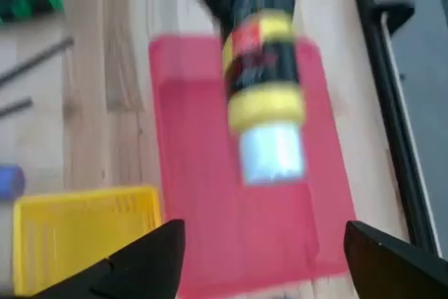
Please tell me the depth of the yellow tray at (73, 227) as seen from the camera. Estimated at 31.2 cm.
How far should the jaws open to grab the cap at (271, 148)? That'd be about 2.6 cm.
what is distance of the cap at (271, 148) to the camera Somewhere near 12.8 cm.
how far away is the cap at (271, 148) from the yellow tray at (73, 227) About 26.0 cm apart.
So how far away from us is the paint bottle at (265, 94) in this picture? 12.7 cm or so.
